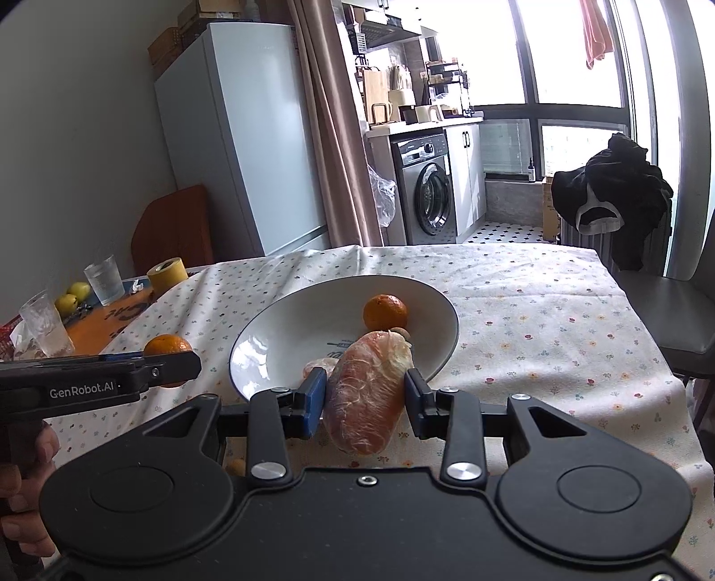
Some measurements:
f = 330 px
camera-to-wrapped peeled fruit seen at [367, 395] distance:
12.2 cm
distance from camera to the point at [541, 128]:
220.2 cm
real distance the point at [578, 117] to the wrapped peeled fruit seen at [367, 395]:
283.2 cm
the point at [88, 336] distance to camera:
48.3 cm
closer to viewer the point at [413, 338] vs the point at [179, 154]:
The point at [413, 338]
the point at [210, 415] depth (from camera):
7.6 cm
